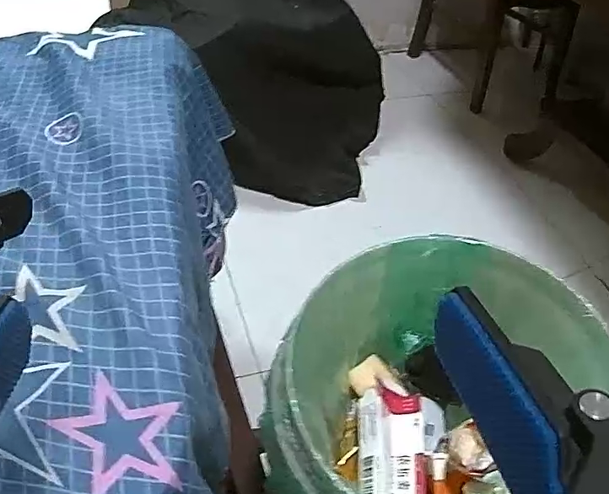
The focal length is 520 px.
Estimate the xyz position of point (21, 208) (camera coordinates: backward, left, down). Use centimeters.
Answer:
(-16.6, 10.1, -1.1)

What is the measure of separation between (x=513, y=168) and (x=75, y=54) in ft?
3.750

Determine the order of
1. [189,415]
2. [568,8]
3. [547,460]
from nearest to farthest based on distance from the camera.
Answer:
1. [547,460]
2. [189,415]
3. [568,8]

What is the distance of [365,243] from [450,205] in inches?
9.99

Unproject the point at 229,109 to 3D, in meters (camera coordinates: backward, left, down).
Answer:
(-1.124, 0.166, -0.309)

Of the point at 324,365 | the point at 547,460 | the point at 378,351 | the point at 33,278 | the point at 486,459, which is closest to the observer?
the point at 547,460

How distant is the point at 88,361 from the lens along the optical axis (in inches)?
10.35

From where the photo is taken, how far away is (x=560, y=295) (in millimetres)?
363

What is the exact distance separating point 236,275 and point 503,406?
3.026 ft

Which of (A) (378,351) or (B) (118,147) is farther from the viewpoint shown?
(A) (378,351)

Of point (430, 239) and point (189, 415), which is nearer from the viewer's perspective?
point (189, 415)

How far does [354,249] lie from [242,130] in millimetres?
364

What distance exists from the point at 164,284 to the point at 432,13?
1.679 meters

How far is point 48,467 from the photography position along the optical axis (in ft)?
0.710

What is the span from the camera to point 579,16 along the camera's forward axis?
1.412m

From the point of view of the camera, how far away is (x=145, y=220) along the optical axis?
0.339 m

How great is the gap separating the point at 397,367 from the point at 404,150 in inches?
38.51

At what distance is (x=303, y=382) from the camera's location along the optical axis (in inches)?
13.20

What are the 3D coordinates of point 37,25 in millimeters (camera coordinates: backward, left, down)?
(-1826, 1122, -915)

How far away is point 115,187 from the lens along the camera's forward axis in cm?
35.8

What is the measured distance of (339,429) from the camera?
0.386 m

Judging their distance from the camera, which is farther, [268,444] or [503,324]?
[503,324]

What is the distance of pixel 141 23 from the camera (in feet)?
4.024
